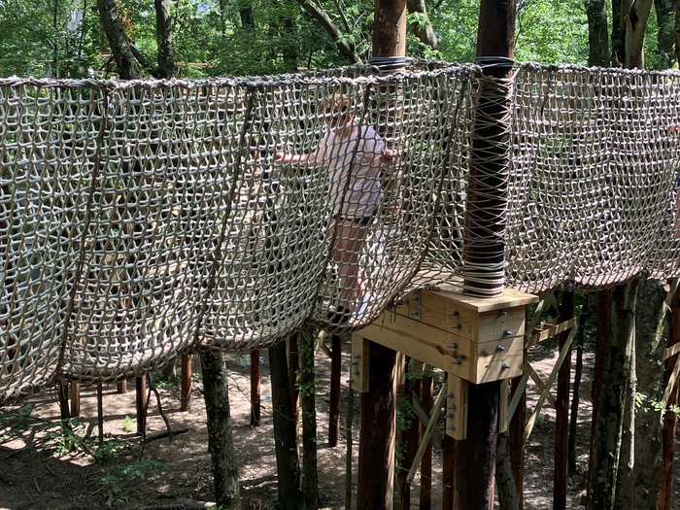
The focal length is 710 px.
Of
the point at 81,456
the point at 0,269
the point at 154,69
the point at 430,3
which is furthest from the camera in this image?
the point at 430,3

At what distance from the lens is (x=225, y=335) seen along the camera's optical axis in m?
2.19

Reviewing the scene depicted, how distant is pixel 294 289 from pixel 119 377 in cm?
63

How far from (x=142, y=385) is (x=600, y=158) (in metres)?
5.78

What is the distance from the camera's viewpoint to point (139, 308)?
78.7 inches

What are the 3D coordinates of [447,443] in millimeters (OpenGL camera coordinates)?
(834, -1464, -5512)

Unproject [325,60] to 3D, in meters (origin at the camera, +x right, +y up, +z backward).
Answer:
(-0.15, 2.12, -7.73)

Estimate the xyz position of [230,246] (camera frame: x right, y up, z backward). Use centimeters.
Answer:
(-33, 3, -215)

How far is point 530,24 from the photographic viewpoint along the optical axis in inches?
396

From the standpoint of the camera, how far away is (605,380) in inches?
199

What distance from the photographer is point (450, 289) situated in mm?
2771

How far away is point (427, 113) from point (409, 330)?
36.5 inches

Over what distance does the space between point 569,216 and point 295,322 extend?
1308 mm

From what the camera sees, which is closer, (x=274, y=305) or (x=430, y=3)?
(x=274, y=305)

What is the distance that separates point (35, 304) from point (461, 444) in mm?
1721

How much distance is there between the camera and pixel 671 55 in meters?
7.04

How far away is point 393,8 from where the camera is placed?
3.08m

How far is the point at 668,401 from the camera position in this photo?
6281 millimetres

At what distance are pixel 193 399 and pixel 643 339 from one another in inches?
225

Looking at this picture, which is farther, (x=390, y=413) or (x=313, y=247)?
(x=390, y=413)

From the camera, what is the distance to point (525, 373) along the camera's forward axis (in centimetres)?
561

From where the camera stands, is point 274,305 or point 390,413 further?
point 390,413

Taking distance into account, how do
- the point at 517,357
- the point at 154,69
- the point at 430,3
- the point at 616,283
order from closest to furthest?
the point at 517,357
the point at 616,283
the point at 154,69
the point at 430,3
